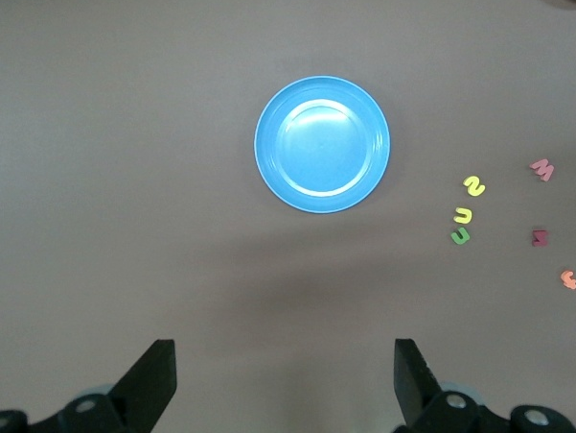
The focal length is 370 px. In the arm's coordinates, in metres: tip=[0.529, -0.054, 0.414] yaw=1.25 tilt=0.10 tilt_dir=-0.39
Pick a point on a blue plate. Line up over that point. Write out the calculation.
Blue plate: pixel (322, 134)
Where the gripper would land: (304, 198)
Error right in the image: about 0.028 m
Error up in the image: about 0.093 m
Image right, in the arm's axes = (cos(yaw), sin(yaw)) = (cos(1.25), sin(1.25)) = (0.315, 0.949)
Image up, in the arm's axes = (-sin(yaw), cos(yaw)) = (-0.949, 0.315)
Move = error right * image right + error up * image up = 0.028 * (0.315, 0.949) + 0.093 * (-0.949, 0.315) = (-0.079, 0.056) m
New position = tip + move = (0.529, -0.054) + (-0.079, 0.056) = (0.450, 0.002) m
Length of the move = sqrt((-0.079)^2 + 0.056^2) = 0.097 m
Lined up already (within 0.02 m)? 0.097 >= 0.02, so no
